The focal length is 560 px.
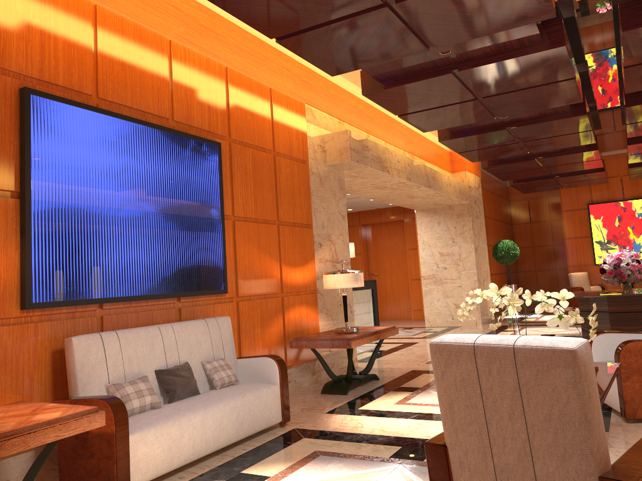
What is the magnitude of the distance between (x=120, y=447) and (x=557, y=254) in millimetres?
17311

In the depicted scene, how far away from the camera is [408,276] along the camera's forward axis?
14.7 m

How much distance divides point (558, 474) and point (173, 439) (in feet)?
8.32

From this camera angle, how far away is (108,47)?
172 inches

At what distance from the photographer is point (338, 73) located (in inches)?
223

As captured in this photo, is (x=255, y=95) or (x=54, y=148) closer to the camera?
(x=54, y=148)

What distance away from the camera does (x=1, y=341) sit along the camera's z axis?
3.38 meters

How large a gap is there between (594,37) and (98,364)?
714 cm

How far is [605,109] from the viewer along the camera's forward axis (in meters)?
10.9

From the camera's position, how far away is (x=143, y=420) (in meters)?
3.48

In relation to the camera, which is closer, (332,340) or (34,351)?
(34,351)

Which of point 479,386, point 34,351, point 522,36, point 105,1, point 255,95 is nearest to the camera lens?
point 479,386

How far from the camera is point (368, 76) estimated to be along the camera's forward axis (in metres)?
6.36

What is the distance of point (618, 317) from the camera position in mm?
7639

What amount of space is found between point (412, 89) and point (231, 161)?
7.38ft

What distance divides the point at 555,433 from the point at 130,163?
363cm

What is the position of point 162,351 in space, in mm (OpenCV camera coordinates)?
(-1176, 988, 4110)

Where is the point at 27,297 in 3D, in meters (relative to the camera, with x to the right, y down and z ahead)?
(-1.85, 0.50, 3.50)

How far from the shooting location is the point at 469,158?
1033 centimetres

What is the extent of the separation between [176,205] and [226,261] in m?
0.78

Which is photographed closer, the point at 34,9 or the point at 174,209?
the point at 34,9

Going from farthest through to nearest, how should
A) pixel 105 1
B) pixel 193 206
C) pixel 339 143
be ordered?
pixel 339 143
pixel 193 206
pixel 105 1

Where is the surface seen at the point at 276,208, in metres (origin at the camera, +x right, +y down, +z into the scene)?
(-0.50, -0.11, 6.25)
